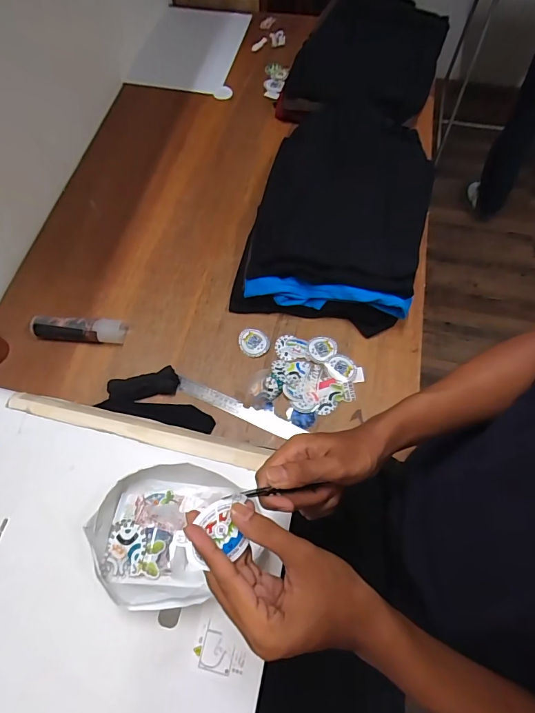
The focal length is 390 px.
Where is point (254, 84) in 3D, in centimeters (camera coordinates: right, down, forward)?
(-3.7, -78.6, 112.0)

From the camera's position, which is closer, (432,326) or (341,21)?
(341,21)

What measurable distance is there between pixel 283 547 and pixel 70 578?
1.099 ft

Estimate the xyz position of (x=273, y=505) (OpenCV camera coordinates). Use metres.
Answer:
(0.005, 0.128, 0.332)

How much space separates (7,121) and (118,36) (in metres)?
0.503

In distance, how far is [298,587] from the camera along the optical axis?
278 mm

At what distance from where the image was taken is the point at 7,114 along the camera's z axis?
1.088 metres

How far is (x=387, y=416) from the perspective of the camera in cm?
39.3

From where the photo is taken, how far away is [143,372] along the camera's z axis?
29.84 inches

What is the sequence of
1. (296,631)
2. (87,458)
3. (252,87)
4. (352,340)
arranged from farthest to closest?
1. (252,87)
2. (352,340)
3. (87,458)
4. (296,631)

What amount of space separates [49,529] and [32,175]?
3.755 feet

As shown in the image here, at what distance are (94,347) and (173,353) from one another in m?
0.162

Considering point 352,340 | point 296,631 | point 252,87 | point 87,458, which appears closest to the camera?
point 296,631

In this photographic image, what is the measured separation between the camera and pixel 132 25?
1267 mm

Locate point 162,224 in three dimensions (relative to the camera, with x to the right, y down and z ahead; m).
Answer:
(-0.248, -0.312, 0.914)

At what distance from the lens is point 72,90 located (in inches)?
45.04

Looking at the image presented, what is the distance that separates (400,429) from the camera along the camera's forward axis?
1.265ft

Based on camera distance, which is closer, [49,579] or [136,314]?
[49,579]

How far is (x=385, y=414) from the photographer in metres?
0.396

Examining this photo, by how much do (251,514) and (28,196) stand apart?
1341 millimetres

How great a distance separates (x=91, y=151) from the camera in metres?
0.941

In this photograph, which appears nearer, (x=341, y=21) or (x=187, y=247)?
(x=187, y=247)

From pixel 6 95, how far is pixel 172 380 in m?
0.986
